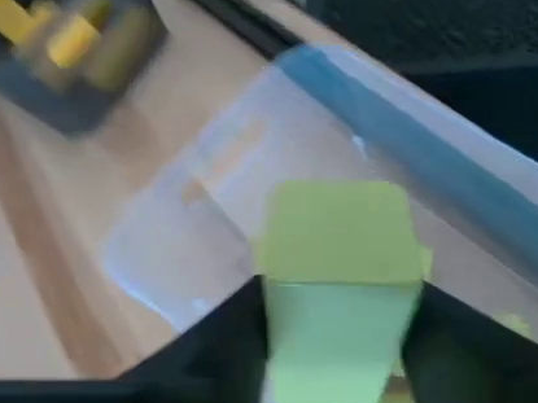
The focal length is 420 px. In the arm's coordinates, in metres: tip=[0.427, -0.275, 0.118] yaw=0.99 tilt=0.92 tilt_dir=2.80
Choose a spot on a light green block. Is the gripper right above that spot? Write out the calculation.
Light green block: at (339, 293)
Where the gripper would land: (330, 294)
Offset right in the picture ~ 0.007 m
Offset up in the picture ~ -0.009 m
Picture right, in the arm's axes = (cos(yaw), sin(yaw)) = (cos(0.99), sin(0.99)) = (0.549, 0.836)
Picture up, in the arm's axes = (-sin(yaw), cos(yaw)) = (-0.836, 0.549)
Move = offset right * picture right + offset up * picture up = 0.007 * (0.549, 0.836) + (-0.009) * (-0.836, 0.549) = (0.011, 0.001) m
Target = tip + move = (0.427, -0.275) + (0.011, 0.001) = (0.438, -0.274) m
Distance to move = sqrt(0.011**2 + 0.001**2) = 0.011 m
Lined up (within 0.02 m)? 0.011 < 0.02, so yes
